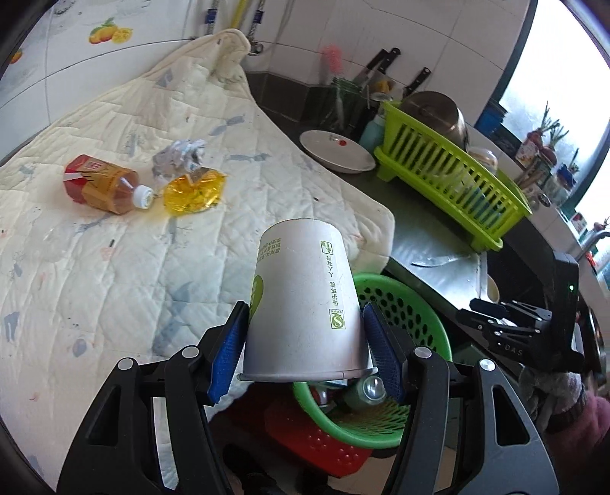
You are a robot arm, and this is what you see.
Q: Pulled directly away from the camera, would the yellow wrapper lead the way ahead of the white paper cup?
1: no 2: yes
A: 2
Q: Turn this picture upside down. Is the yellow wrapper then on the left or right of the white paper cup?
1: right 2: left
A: 1
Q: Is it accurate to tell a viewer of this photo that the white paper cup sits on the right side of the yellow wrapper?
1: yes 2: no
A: 1
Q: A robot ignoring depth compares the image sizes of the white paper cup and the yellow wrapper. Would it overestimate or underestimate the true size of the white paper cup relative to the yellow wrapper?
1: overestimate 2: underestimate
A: 1
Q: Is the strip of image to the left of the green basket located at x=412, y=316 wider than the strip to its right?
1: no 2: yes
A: 2
